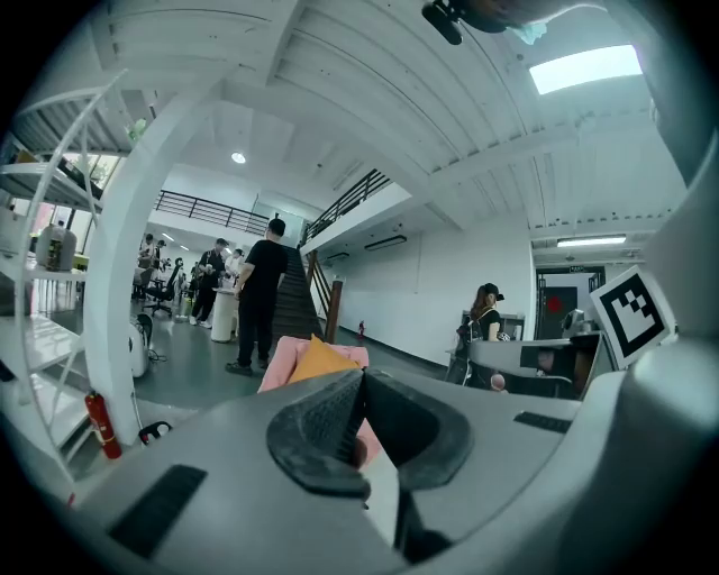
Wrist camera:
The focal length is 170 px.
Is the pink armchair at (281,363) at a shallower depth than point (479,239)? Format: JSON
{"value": true}
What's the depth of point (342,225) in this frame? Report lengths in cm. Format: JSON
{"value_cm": 365}
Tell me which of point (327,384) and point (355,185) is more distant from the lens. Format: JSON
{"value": "point (355,185)"}
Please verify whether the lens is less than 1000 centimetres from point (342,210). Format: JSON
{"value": true}
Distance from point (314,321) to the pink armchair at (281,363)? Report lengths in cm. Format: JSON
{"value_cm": 273}
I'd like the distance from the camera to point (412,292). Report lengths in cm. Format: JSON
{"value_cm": 337}
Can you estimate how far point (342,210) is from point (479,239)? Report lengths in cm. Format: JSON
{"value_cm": 346}
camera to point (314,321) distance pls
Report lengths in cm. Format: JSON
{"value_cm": 361}
